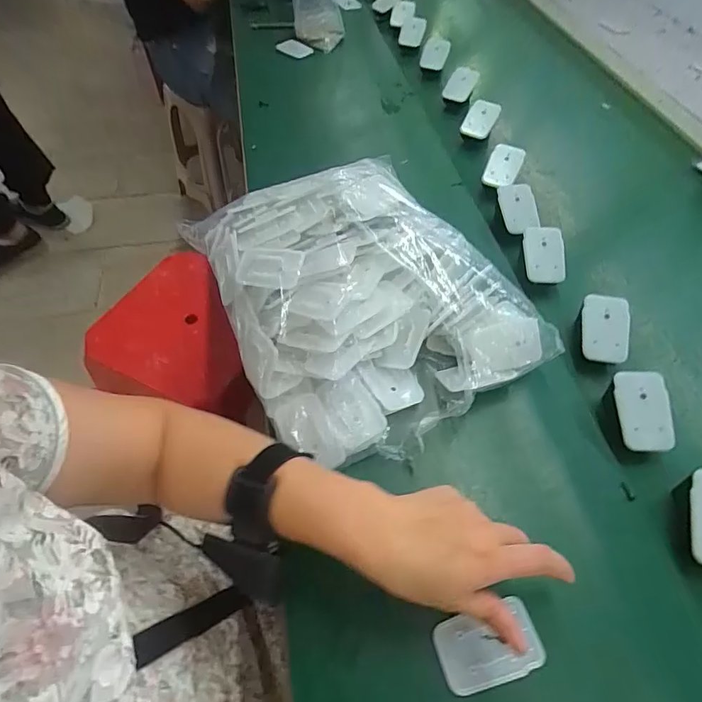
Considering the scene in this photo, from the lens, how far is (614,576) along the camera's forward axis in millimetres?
338

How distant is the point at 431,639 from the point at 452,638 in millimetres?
15

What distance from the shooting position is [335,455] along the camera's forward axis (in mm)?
374

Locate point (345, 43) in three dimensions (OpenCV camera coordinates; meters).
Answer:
(-0.009, -0.563, 0.811)

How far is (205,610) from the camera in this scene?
1.244ft

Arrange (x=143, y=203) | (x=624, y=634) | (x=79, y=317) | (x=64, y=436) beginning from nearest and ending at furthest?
(x=64, y=436) → (x=624, y=634) → (x=79, y=317) → (x=143, y=203)

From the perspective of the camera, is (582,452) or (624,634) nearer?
(624,634)

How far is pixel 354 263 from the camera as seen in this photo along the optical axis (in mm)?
435

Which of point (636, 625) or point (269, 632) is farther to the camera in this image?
point (269, 632)

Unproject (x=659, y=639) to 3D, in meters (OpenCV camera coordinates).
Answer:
(0.220, 0.206, 0.315)

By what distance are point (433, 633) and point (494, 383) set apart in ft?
0.670

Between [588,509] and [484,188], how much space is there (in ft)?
1.362

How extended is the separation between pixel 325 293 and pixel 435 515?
0.216 m

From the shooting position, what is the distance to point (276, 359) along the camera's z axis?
0.399m

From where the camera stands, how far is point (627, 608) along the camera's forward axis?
32.6 cm

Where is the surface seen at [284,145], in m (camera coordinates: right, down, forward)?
(-0.147, -0.456, 0.986)

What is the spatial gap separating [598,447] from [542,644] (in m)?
0.167

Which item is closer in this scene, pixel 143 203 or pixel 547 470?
pixel 547 470

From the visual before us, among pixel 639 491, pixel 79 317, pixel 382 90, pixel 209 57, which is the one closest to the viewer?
pixel 639 491

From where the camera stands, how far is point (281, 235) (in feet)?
1.479

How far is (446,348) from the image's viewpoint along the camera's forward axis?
1.475 feet

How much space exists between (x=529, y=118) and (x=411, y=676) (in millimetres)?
1220

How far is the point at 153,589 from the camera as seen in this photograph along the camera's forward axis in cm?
37.9
